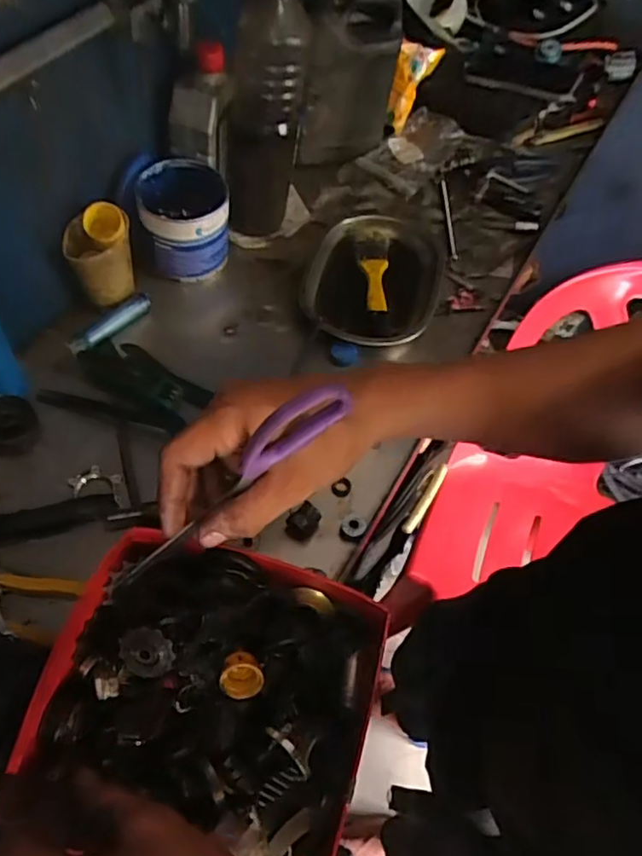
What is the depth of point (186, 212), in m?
0.639
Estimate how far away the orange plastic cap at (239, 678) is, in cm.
38.6
